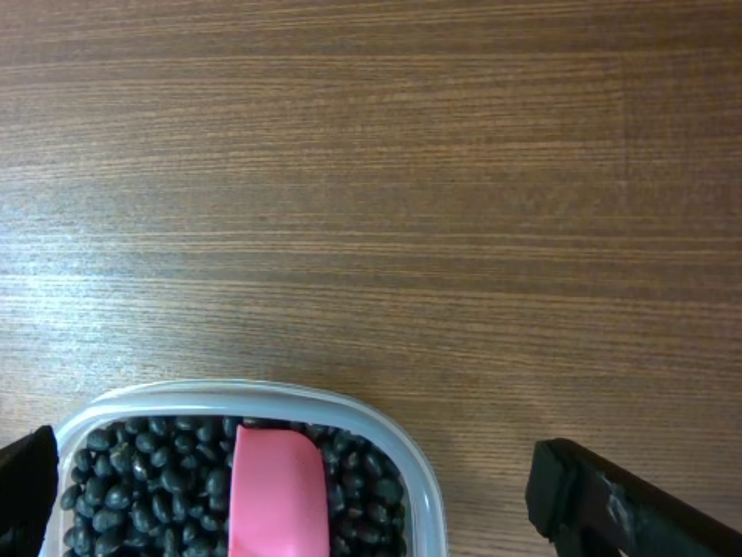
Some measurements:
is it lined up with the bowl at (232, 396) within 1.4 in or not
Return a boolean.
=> false
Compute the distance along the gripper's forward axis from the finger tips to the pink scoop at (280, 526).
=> I'd say 5.1 cm.
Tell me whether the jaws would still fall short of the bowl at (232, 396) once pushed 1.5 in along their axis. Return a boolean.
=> true
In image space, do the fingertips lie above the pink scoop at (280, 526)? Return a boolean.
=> True.
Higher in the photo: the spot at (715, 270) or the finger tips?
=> The spot at (715, 270) is higher in the photo.
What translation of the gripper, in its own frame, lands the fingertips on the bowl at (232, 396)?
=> Move 2.6 cm left, 4.9 cm down and 8.3 cm forward.
